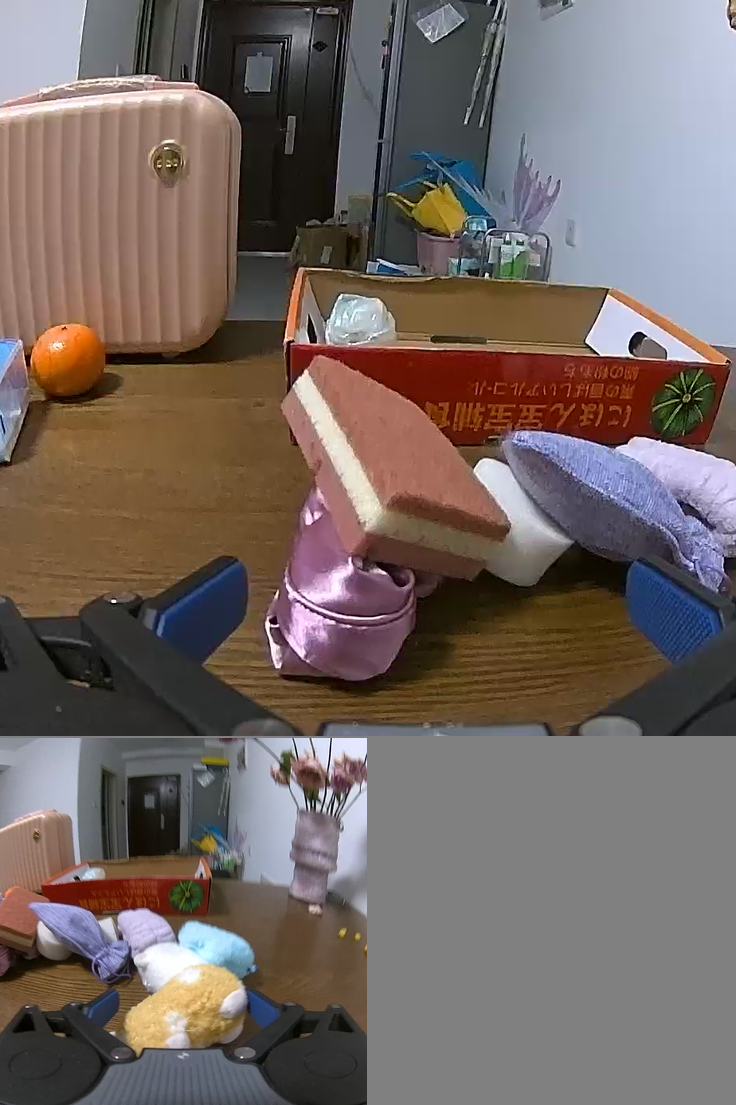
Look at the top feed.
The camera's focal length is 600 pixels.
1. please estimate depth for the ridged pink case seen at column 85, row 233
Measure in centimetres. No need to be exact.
About 46 centimetres.
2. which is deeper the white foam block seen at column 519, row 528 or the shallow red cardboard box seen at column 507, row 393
The shallow red cardboard box.
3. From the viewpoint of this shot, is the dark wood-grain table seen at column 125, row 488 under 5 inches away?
Nope.
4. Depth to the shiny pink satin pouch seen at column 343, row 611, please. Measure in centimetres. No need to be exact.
About 20 centimetres.
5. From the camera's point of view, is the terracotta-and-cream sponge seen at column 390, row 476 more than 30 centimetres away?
Nope.
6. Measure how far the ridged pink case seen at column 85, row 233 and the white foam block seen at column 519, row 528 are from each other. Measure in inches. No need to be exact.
About 16 inches.
